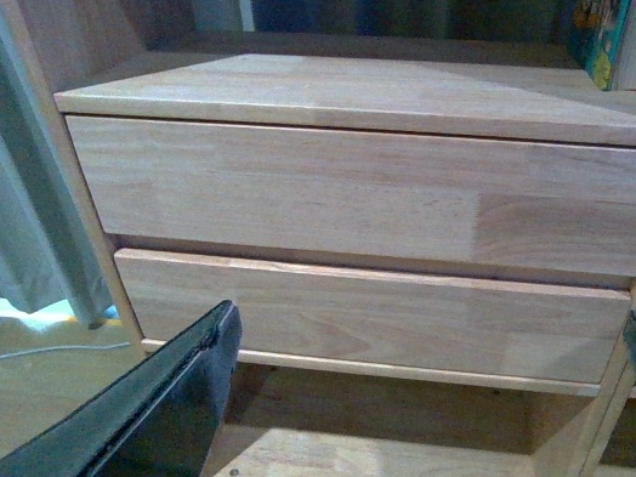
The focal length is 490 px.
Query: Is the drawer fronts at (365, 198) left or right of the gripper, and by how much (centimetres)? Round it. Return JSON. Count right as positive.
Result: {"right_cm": -3}
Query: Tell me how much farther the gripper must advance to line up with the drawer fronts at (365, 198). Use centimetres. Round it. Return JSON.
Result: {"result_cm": 32}
